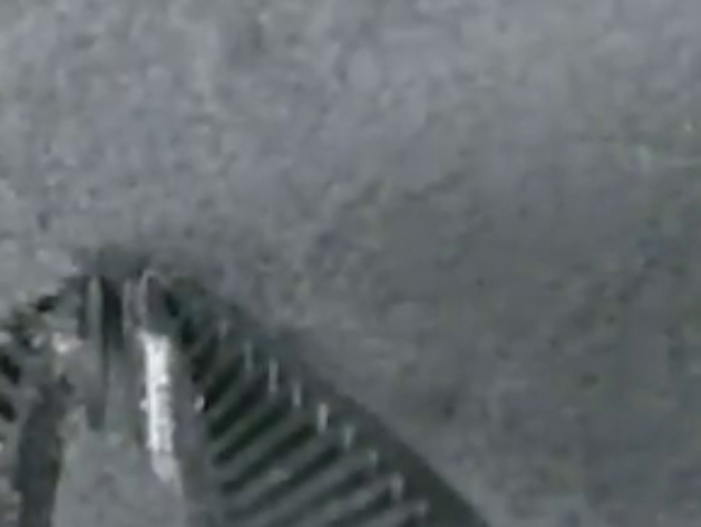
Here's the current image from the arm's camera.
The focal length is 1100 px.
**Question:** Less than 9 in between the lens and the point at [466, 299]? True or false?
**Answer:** true

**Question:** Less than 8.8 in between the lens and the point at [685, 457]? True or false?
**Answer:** true

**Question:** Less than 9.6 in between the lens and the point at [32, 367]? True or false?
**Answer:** true

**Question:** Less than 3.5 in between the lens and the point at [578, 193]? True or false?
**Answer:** false

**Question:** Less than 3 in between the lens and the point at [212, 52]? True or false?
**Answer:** false

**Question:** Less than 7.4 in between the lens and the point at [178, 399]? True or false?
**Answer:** true

